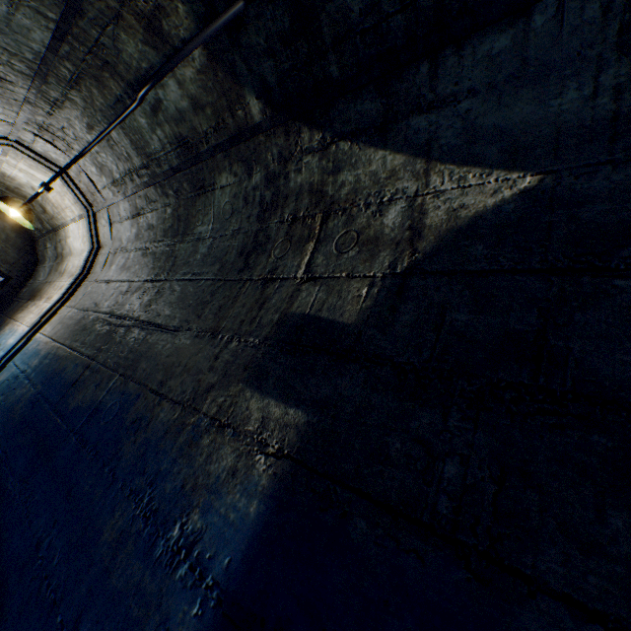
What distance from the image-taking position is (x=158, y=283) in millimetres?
2268

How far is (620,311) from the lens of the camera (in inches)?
27.0

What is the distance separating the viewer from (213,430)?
1.10 meters

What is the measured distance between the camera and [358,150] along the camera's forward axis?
4.44 ft

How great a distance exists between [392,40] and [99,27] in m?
1.59

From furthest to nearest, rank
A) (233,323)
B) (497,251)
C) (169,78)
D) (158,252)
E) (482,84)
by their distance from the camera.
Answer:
(158,252) → (169,78) → (233,323) → (482,84) → (497,251)

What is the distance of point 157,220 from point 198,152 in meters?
0.84

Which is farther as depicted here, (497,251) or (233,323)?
(233,323)

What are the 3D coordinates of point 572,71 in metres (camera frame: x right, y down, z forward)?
(0.73, -0.69, 0.89)

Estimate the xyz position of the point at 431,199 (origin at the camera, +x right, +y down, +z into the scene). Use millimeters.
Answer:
(413, -413, 1124)

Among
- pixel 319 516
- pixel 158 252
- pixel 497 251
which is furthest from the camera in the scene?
pixel 158 252

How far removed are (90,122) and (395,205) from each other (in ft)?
8.64

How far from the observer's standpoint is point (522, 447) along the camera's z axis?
0.63 metres

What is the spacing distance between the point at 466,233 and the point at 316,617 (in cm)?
106

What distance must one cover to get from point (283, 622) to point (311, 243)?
1253mm

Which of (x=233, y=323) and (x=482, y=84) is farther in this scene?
(x=233, y=323)

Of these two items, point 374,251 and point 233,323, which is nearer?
point 374,251

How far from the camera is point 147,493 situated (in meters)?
1.08

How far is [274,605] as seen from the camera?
2.24ft

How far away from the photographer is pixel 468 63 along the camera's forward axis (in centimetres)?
104

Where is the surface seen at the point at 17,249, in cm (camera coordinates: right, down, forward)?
(-534, -117, 565)

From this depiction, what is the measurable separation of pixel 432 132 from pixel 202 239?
154 cm

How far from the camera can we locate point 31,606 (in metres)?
1.03
